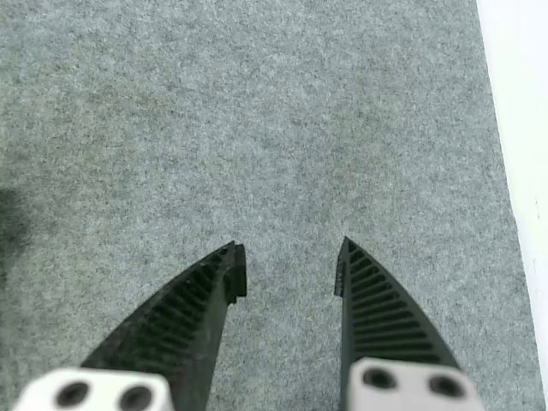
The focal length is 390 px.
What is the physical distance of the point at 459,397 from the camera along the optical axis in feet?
0.231

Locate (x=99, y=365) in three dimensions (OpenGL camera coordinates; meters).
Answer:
(-0.034, -0.033, -0.080)

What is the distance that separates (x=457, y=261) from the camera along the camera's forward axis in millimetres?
323

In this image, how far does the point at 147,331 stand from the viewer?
9.1 cm

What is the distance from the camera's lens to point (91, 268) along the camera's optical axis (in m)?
0.242

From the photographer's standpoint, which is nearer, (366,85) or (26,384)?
(26,384)

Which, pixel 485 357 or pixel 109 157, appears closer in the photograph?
pixel 109 157

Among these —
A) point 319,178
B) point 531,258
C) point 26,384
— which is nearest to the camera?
point 26,384

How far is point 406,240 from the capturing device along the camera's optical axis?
0.310 m

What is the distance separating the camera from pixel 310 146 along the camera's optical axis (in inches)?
11.59

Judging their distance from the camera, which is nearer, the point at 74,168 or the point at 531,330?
the point at 74,168

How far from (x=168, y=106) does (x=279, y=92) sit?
0.083 meters

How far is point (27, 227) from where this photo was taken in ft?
0.775

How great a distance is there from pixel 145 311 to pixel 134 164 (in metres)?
0.178

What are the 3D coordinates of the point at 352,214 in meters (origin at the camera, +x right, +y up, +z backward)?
(0.064, -0.010, -0.298)

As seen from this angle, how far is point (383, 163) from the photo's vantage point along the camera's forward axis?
12.26 inches

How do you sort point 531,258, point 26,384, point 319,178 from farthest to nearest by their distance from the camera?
1. point 531,258
2. point 319,178
3. point 26,384

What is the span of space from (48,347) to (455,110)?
351mm

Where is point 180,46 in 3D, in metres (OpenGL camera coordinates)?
(-0.062, 0.109, -0.275)

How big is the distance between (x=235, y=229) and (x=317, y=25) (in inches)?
6.85

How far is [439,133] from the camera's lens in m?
0.330

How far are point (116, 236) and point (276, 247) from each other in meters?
0.107

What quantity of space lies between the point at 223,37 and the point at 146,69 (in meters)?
0.061
